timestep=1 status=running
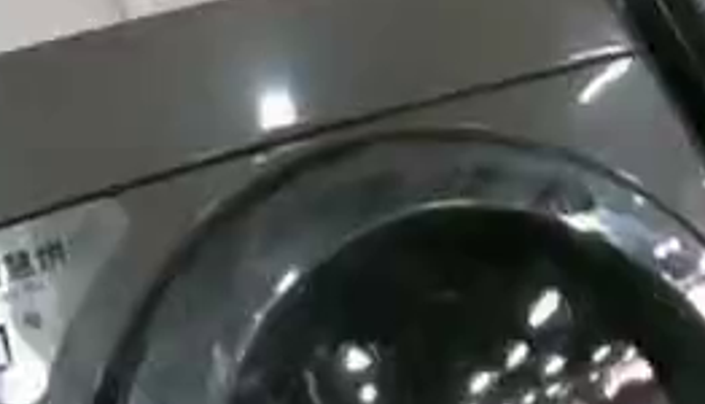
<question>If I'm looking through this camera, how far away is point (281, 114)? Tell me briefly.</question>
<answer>Its depth is about 0.684m.</answer>
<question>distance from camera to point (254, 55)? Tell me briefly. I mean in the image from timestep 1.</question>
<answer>Approximately 0.702m.</answer>
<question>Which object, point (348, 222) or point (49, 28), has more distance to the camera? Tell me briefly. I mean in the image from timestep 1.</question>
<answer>Point (49, 28) sits farther back.</answer>
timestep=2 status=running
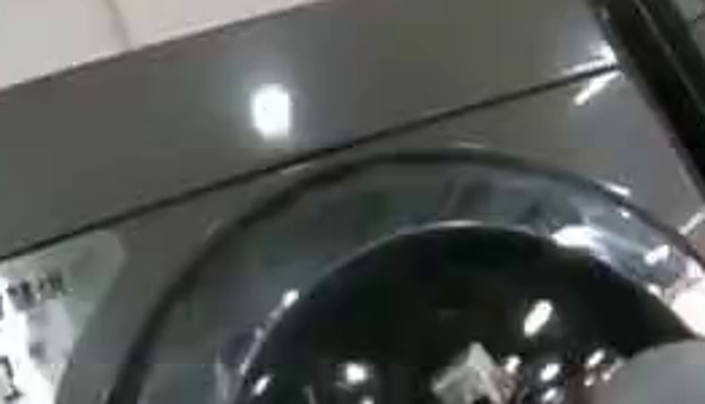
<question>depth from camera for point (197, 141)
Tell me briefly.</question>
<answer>That's 0.682m.</answer>
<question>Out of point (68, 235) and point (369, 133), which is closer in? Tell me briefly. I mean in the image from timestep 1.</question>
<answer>Point (68, 235) sits closer.</answer>
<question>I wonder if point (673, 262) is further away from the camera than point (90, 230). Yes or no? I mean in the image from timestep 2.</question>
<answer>Yes.</answer>
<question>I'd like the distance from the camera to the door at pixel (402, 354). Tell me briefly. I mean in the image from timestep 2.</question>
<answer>About 0.692m from the camera.</answer>
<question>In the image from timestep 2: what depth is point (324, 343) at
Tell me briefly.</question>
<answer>0.653m.</answer>
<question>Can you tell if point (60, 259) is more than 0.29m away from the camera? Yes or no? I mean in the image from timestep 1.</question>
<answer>Yes.</answer>
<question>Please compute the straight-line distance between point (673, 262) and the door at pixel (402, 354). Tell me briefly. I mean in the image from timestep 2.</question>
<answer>It's about 0.232m.</answer>
